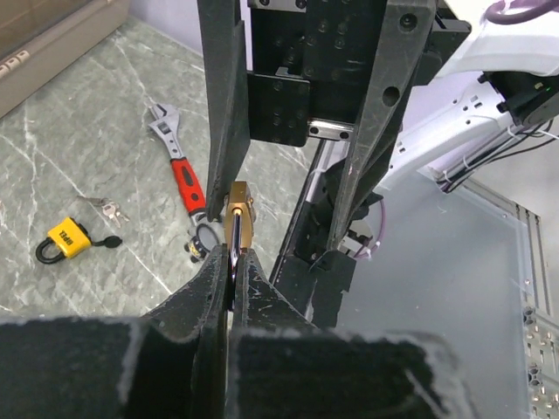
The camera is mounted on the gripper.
The surface at x=450, y=182 is how far from the camera, in cm? Answer in JSON.
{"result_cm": 88}

Has the surface at x=553, y=85 got more than 20 cm of space between it and the camera? Answer in JSON.
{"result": true}

Find the depth of the surface at x=297, y=215. I need it in cm. Answer in JSON.
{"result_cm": 68}

In the actual world, the surface at x=450, y=182 is how far from the surface at x=162, y=92, in cm? Answer in JSON.
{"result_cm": 65}

What's the camera's distance to the surface at x=162, y=92, in cm? Answer in JSON.
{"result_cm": 70}

Let me check the distance from the surface at x=297, y=215 to the surface at x=553, y=85. I need it in cm. Answer in JSON.
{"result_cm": 39}

Measure the straight-line distance from the surface at x=442, y=223 to the surface at x=86, y=137. I need it in cm. Answer in JSON.
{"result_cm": 72}

What's the depth to the surface at x=362, y=94, in cm? Answer in JSON.
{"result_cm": 22}

